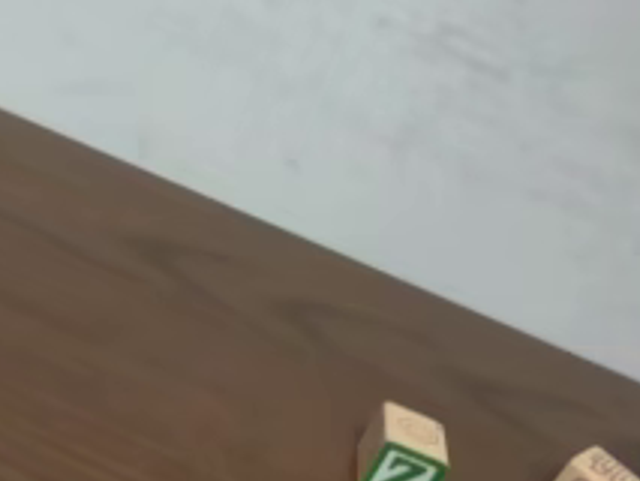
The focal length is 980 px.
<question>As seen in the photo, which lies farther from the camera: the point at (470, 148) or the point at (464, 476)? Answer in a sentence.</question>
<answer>It would be the point at (470, 148).</answer>
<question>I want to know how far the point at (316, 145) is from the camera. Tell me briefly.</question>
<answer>About 60.6cm.</answer>
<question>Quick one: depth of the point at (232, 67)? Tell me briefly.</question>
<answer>58.8cm.</answer>
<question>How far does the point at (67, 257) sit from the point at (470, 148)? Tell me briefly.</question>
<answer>Best guess: 25.5cm.</answer>
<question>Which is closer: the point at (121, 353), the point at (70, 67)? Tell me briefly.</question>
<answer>Looks like the point at (121, 353).</answer>
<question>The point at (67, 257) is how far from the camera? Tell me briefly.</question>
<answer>48.4cm or so.</answer>
